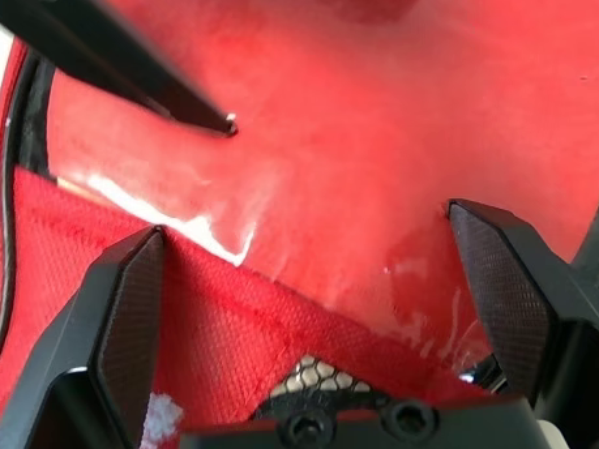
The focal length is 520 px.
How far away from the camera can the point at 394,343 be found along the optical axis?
140mm

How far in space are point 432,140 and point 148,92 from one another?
83 mm

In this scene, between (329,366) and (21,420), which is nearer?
(21,420)

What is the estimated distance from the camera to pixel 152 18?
6.20 inches

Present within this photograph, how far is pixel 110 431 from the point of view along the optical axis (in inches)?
3.49

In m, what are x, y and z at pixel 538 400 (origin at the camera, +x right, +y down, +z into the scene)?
(0.042, 0.031, 0.090)

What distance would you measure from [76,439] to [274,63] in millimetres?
111

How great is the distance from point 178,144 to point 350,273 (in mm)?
66

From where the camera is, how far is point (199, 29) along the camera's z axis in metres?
0.159

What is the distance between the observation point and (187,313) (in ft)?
0.461

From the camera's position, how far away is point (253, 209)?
0.156 m

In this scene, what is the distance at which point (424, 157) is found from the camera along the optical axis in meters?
0.149

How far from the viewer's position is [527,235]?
101 mm

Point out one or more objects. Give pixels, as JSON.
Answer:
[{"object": "red fabric band", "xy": [199, 317]}]

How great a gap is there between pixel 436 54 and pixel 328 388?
0.100 meters

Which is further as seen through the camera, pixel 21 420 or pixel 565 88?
pixel 565 88

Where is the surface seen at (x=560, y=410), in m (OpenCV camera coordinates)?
(0.046, 0.032, 0.089)
